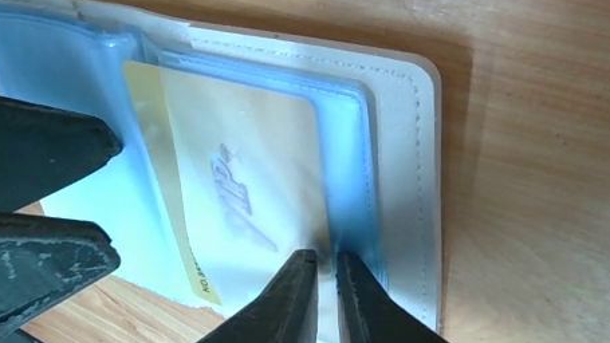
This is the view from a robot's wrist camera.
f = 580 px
the faintly printed card at pixel (243, 146) axial distance ahead of gripper = 17 mm
left or right from the jaws to the faintly printed card at pixel (243, 146) = left
